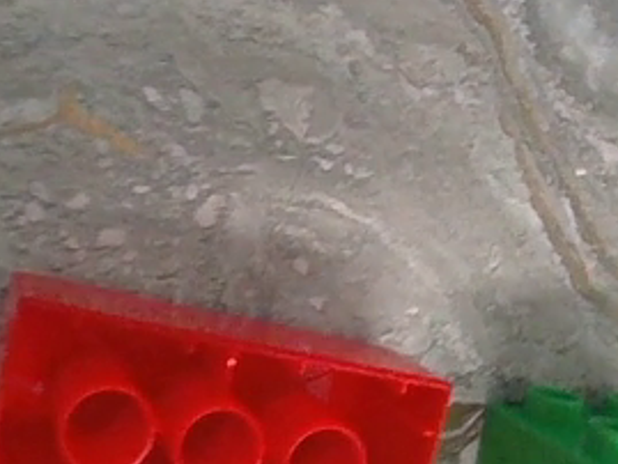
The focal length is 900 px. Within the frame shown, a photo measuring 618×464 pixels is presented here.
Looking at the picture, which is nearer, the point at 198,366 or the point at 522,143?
the point at 198,366

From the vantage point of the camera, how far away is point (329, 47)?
0.480 feet

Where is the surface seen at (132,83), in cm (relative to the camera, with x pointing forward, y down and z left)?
(13.5, -2.3, 2.7)

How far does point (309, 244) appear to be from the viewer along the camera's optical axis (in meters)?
0.150

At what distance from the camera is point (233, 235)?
0.145 m

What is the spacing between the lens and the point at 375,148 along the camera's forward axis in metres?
0.152

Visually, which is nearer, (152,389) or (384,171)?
(152,389)

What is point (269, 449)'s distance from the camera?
0.131 m

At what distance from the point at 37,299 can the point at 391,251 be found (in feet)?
0.203

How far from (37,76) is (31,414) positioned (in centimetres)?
4.9

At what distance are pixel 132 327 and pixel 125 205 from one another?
0.024 metres

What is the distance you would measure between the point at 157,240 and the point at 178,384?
0.024 m

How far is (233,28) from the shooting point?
0.140m

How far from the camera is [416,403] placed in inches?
5.45

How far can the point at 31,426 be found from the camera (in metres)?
0.125

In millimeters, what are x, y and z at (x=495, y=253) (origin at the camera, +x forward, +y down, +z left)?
(163, 4, -32)

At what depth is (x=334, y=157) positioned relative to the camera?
14.9 cm

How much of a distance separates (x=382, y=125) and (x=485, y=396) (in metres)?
0.052

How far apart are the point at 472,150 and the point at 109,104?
6.3 centimetres

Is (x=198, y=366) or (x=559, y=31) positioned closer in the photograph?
(x=198, y=366)

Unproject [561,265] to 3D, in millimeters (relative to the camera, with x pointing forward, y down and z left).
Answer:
(168, 6, -44)
